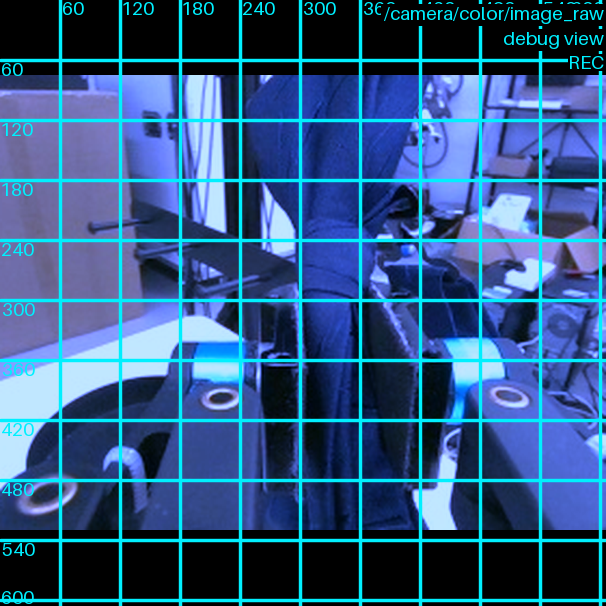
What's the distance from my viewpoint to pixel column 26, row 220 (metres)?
1.61
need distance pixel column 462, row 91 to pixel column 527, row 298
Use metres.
2.00
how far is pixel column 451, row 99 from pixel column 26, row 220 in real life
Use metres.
2.58
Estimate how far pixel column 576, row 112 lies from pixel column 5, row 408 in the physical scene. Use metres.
3.03
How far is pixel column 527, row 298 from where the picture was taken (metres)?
1.48
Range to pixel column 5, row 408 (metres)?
0.44
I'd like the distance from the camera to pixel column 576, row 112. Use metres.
2.61
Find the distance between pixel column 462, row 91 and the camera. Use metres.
2.96
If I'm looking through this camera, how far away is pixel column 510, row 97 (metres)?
2.86
